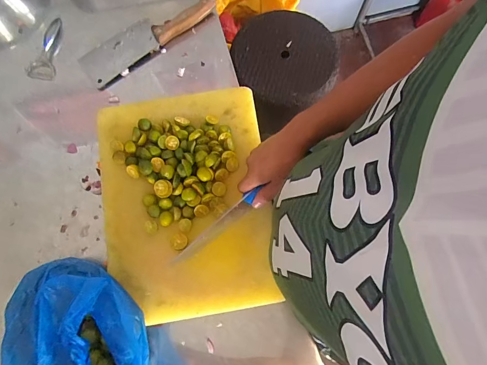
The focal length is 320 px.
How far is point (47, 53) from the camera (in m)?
0.682
